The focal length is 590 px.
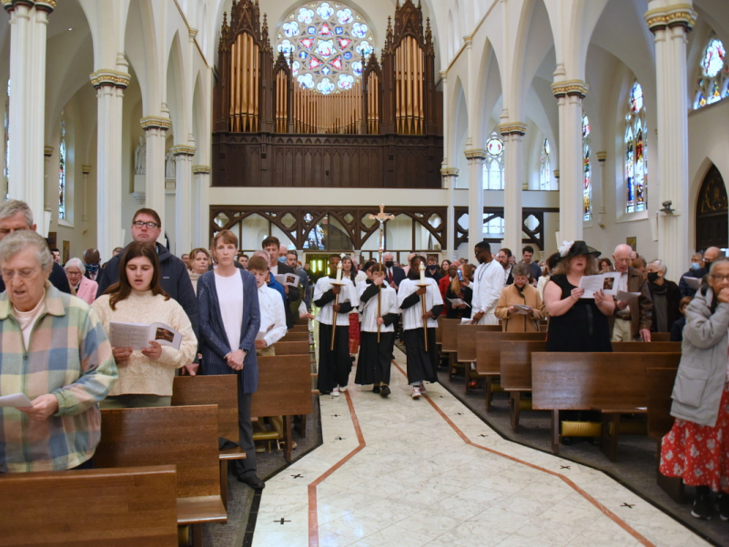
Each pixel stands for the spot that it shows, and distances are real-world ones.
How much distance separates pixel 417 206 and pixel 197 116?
24.3 ft

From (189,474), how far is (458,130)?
18.1 metres

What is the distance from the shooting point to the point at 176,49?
579 inches

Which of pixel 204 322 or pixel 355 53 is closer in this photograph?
pixel 204 322

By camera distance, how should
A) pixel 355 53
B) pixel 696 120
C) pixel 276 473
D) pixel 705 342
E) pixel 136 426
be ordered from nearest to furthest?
pixel 136 426 < pixel 705 342 < pixel 276 473 < pixel 696 120 < pixel 355 53

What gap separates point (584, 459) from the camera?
4.50 m

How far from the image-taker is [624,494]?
3.79 m

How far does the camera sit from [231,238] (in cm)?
377

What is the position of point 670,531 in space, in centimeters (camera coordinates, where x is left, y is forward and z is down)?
(-167, 323, 141)

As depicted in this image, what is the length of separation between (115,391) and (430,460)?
2.56m

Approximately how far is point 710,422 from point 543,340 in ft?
7.57

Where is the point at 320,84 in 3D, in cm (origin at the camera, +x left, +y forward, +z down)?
(167, 2267, -725)

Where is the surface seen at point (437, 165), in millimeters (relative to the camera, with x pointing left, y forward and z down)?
(-2472, 20099, -3677)

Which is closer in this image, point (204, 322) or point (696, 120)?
point (204, 322)

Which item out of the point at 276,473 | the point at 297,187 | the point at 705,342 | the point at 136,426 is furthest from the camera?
the point at 297,187

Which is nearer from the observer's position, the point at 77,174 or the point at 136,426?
the point at 136,426

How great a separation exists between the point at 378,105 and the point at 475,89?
479cm

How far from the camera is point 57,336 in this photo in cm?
207

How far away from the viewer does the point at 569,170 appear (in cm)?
1071

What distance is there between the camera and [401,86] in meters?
20.1

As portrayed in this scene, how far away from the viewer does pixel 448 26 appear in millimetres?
19334

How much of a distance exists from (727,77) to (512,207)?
5.43 meters

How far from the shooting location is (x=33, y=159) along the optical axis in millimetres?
7767
